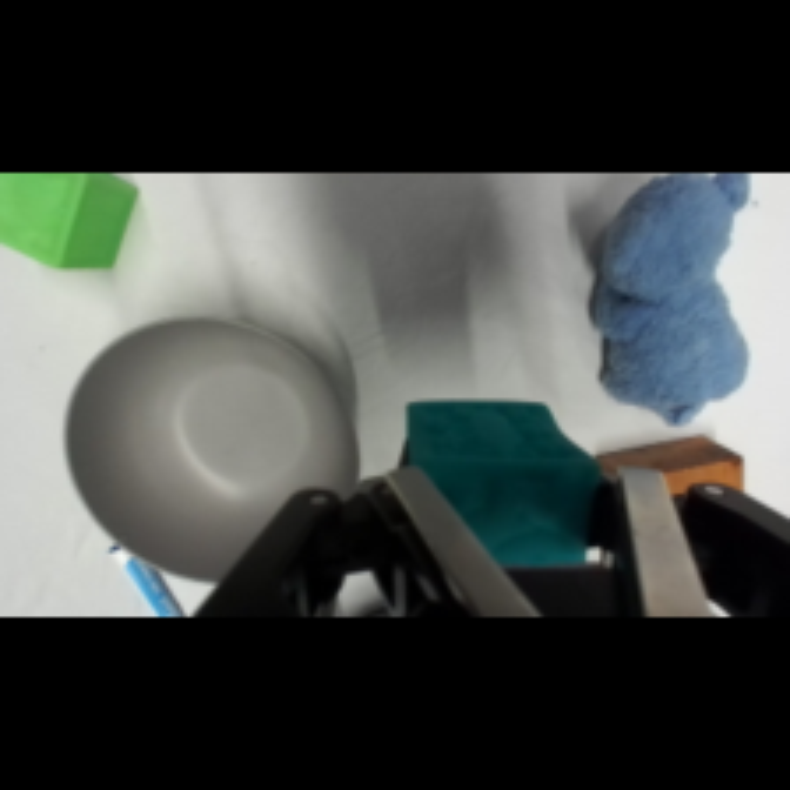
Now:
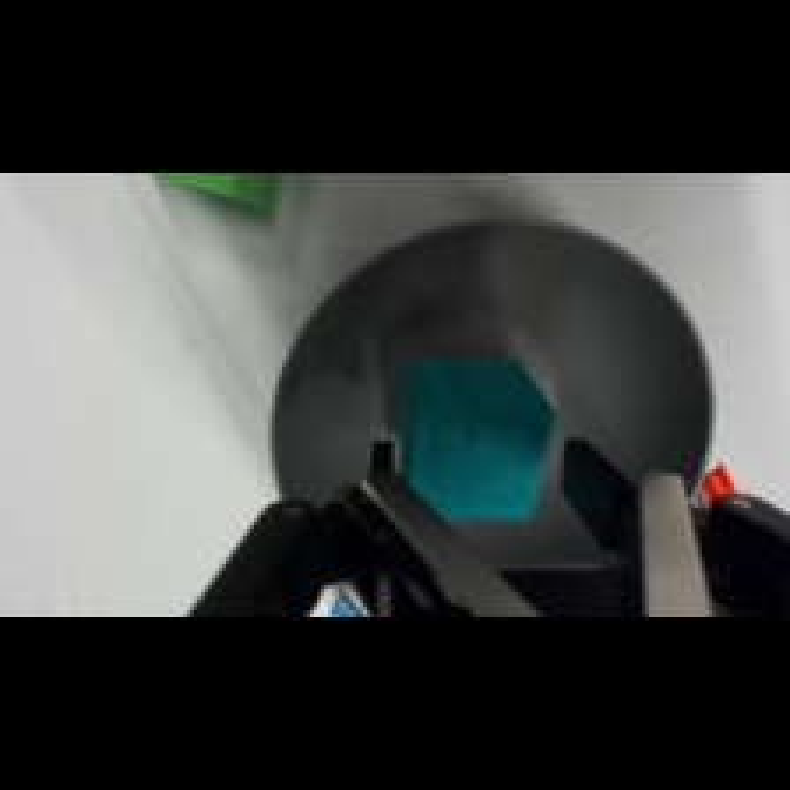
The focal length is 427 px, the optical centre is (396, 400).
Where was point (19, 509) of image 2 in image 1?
out of view
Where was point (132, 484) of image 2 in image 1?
out of view
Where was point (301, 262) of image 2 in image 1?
[134, 306]
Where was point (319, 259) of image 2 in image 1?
[147, 307]
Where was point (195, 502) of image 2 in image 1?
[33, 465]
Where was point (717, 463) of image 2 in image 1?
hidden
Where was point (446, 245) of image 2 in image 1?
[203, 324]
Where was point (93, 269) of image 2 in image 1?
out of view
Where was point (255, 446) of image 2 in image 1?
hidden
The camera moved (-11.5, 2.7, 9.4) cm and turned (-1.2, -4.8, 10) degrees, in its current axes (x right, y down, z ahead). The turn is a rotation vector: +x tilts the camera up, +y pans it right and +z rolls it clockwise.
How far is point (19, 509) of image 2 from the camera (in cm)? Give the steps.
Match in image 1: out of view, so can't triangulate
Depth by eye ≈ 24.5 cm
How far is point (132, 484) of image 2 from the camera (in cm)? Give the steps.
Match in image 1: out of view, so can't triangulate
Depth by eye ≈ 24.0 cm
